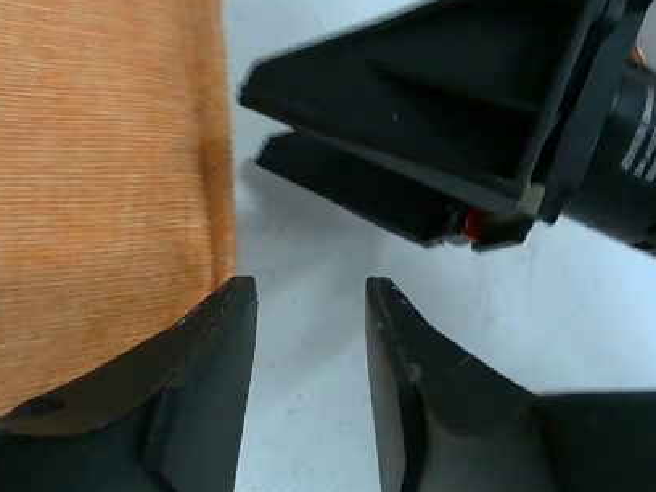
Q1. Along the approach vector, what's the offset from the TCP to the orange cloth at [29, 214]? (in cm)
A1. 4.3

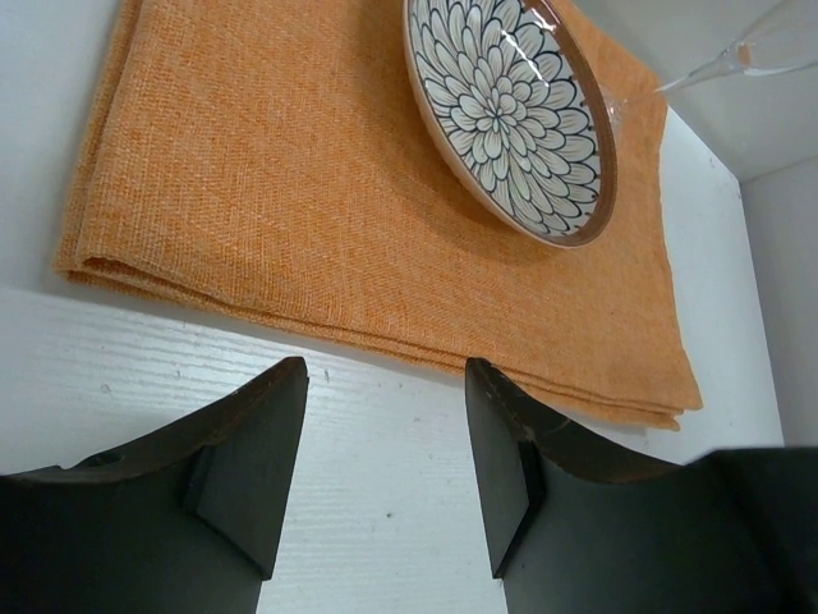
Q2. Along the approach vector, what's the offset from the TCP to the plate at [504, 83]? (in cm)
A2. 26.9

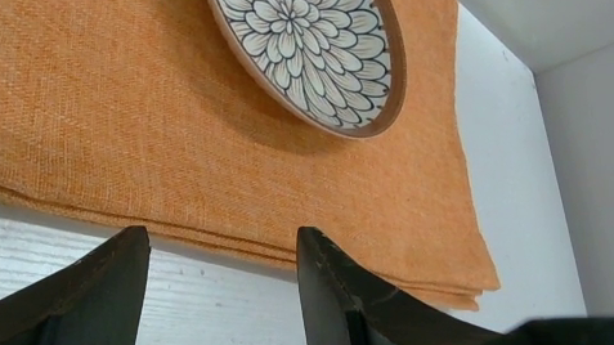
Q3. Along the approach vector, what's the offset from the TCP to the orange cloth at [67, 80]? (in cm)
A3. 10.5

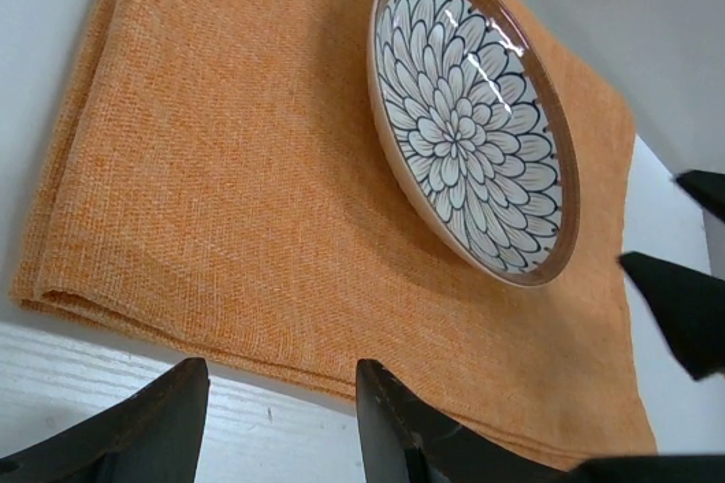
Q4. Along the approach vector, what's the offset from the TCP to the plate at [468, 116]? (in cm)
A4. 24.5

